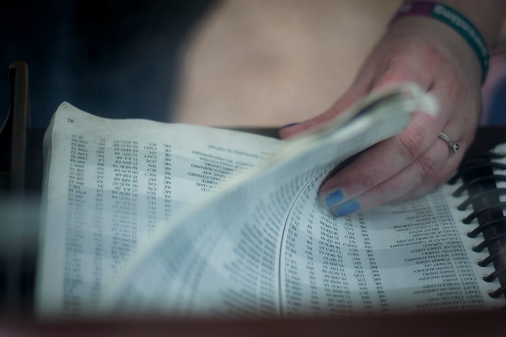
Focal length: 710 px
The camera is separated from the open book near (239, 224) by 54.8 centimeters.
